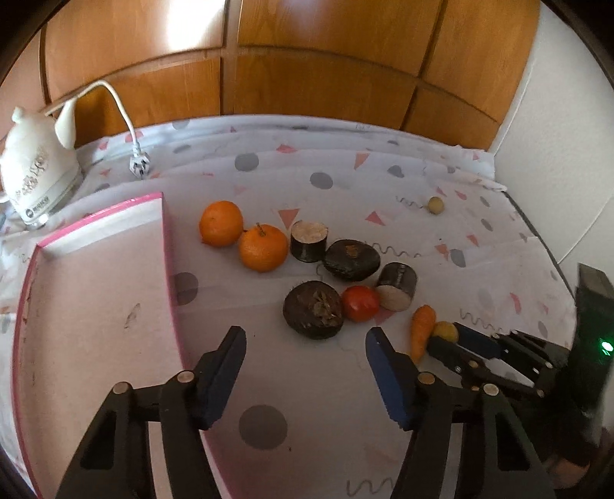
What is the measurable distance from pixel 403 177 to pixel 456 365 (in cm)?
30.2

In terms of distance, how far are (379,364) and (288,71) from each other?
1.456 ft

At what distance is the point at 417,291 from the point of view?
213 millimetres

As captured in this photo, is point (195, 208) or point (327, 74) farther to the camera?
point (327, 74)

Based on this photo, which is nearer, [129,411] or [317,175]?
[129,411]

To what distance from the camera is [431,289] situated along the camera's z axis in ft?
0.711

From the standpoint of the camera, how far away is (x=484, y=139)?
48.2 centimetres

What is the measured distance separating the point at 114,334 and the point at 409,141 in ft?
1.931

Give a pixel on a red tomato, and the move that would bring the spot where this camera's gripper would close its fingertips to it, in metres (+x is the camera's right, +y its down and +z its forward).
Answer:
[360,303], offset (0.042, -0.008, 0.041)

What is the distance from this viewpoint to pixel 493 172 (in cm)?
46.0

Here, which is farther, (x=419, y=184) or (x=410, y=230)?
(x=419, y=184)

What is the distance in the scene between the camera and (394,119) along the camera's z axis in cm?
42.1

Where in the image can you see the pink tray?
(77,307)

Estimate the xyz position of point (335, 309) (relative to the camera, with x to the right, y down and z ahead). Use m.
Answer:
(0.022, 0.030, 0.164)

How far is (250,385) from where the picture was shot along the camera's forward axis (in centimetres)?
13.8

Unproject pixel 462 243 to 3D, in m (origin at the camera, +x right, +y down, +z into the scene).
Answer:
(0.220, -0.034, 0.275)

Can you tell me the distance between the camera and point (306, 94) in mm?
350

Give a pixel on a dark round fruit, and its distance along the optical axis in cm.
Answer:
(313, 309), 15.9 cm

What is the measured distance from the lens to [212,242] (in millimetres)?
192

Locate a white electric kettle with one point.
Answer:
(35, 177)

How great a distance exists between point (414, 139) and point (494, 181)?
11.32 inches
